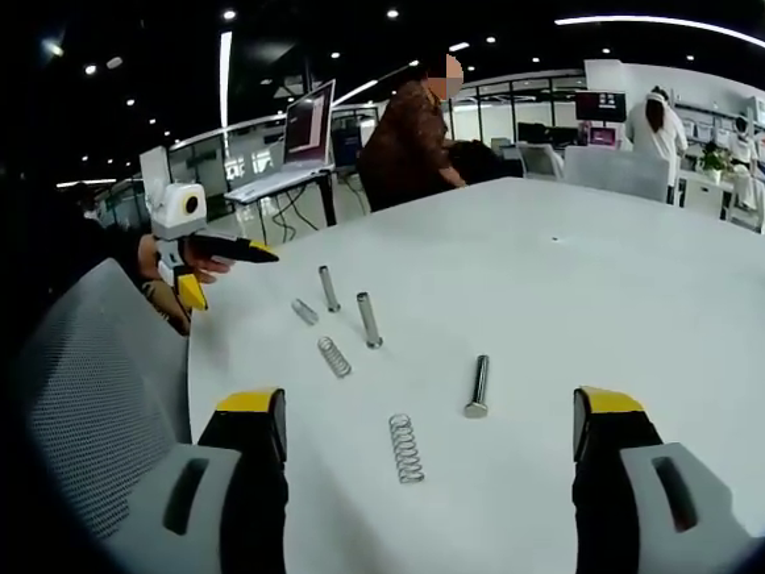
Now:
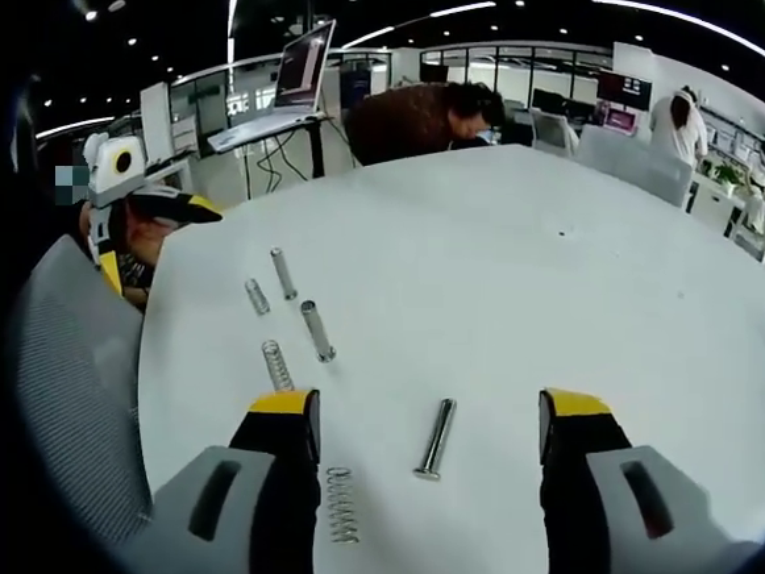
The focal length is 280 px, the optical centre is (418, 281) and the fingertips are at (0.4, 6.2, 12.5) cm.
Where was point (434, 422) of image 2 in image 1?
[475, 372]
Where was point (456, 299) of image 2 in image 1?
[475, 295]
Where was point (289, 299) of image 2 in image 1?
[332, 311]
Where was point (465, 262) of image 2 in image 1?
[480, 271]
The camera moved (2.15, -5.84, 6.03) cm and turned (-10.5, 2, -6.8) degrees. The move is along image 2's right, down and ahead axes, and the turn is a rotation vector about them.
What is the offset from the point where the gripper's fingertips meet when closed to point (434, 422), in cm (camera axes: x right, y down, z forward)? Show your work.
Same point in image 1: (475, 372)
Lens distortion: too large to triangulate
Depth ≈ 17.9 cm
Right of the camera ≈ 1.1 cm
Down from the camera ≈ 9.9 cm
From the fingertips = (right, down, depth) − fingertips = (1.1, 9.9, 17.9) − (0.4, 6.2, 12.5) = (0.7, 3.7, 5.4) cm
Would closing now pinch that exact spot? no
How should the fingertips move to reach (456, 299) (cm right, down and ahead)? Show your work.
Same point in image 1: (475, 295)
Lens distortion: small
Without the rotation = (475, 295) rotated by (10.5, -2, 6.8) degrees = (466, 250)
Parallax in y = 250 − 299 = -49 px
Pixels from centre = 250 − 281 = -31 px
Depth = (focal length × move down − pixels from centre × move ahead) ÷ parallax = (280 × (-5.84) − (-31) × 6.03) ÷ (-49) = (-1635.2 − (-186.93)) ÷ (-49) = -1448.27 ÷ (-49) = 29.6 cm
Right of the camera = (x − centre x) × depth ÷ focal length = (456 − 418) × 29.6 ÷ 280 = 4.0 cm
Down from the camera = (y − centre y) × depth ÷ focal length = (299 − 281) × 29.6 ÷ 280 = 1.9 cm
From the fingertips = (right, down, depth) − fingertips = (4.0, 1.9, 29.6) − (0.4, 6.2, 12.5) = (3.6, -4.3, 17.1) cm
Would closing now pinch that exact spot? no
